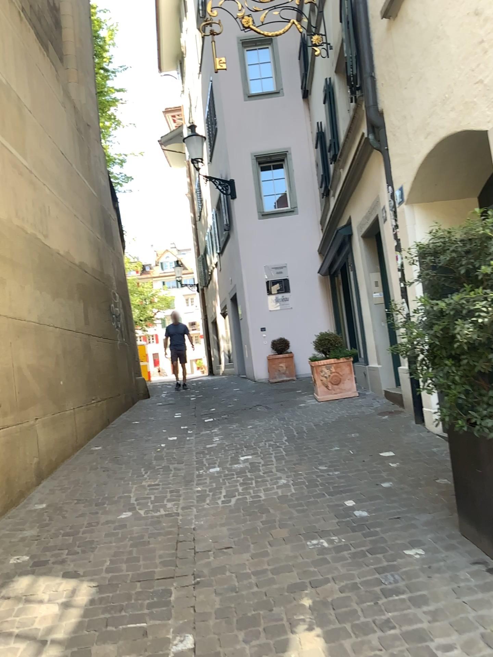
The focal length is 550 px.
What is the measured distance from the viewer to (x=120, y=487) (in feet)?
14.7

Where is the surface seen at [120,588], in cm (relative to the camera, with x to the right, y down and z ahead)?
(-64, 132, 278)

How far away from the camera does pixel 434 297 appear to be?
108 inches

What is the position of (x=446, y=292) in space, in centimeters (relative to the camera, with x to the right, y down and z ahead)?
(96, -16, 265)

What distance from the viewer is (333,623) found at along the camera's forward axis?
2.25 m

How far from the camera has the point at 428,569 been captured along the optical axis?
2.56 m

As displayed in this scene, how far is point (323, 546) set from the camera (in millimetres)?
2971

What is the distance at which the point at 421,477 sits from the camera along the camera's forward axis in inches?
153

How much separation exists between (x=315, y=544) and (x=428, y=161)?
307 cm

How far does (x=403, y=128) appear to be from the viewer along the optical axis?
466cm

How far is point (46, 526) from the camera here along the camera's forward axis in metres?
3.73

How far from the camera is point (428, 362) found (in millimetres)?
2721

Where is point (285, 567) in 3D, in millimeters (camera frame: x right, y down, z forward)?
(191, 1223, 2801)

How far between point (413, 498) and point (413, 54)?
11.1 ft

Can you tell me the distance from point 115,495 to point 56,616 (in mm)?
1724

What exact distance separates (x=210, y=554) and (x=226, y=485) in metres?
1.24
